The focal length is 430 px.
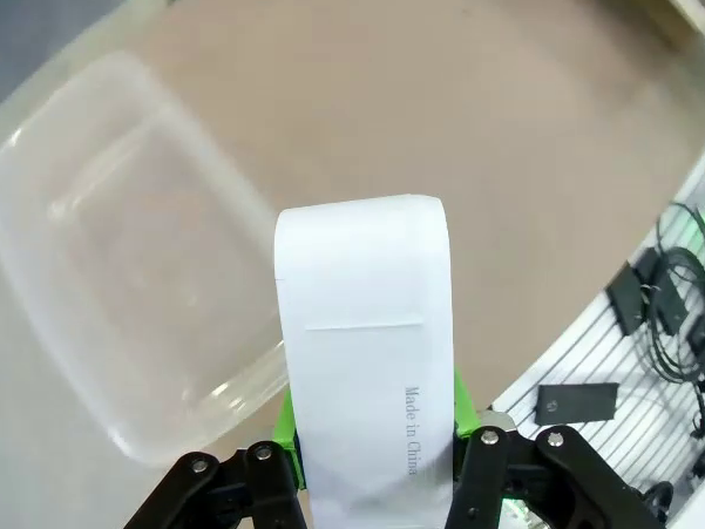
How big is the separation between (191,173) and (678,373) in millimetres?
791

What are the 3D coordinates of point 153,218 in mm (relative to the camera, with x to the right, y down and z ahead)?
(-204, -48, 400)

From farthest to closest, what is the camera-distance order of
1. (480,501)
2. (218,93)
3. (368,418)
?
(218,93) → (368,418) → (480,501)

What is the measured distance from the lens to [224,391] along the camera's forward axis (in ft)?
1.274

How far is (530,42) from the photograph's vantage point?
0.462 meters

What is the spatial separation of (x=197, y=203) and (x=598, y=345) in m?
0.601

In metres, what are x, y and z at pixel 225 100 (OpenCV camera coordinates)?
(-0.135, -0.176, 0.417)

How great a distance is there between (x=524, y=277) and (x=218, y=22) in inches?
17.84

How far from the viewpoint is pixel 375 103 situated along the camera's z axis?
17.00 inches

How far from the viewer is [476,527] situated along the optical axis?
73mm

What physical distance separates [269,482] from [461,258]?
359mm

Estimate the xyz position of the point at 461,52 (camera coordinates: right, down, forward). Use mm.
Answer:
(130, -253, 450)

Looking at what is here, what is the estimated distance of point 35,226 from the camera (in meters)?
0.351

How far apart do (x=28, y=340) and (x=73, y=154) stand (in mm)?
214

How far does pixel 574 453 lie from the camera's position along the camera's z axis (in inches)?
3.56

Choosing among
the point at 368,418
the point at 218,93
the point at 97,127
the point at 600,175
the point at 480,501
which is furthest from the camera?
the point at 600,175

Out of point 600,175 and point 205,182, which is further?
point 600,175

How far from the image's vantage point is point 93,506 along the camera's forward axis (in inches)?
14.12

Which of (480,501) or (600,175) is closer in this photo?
(480,501)

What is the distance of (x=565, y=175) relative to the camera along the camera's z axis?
444mm

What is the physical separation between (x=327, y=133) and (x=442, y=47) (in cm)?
18.0

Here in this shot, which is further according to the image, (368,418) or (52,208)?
(52,208)

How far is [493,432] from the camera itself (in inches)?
4.09
